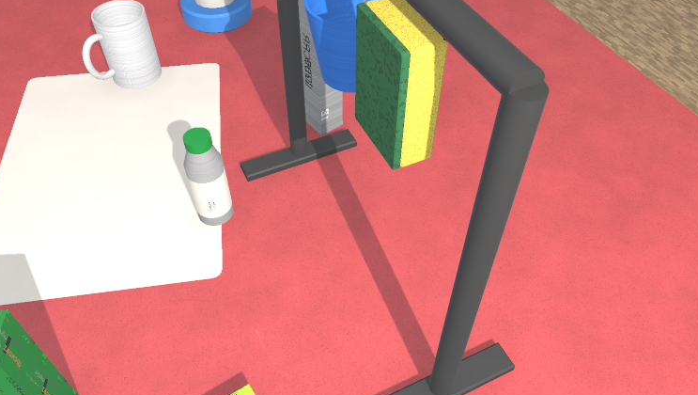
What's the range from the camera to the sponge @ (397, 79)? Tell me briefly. The depth is 36.9 centimetres.
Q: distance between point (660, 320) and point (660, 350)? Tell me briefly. I'd say 3.8 centimetres.
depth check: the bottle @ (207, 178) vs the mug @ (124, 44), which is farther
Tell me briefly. The mug sits farther back.
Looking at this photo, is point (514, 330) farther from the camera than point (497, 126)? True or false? True.
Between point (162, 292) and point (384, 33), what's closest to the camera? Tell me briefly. Looks like point (384, 33).
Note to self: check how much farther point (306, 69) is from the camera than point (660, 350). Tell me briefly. 15.5 centimetres farther.
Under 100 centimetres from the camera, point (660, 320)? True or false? True.
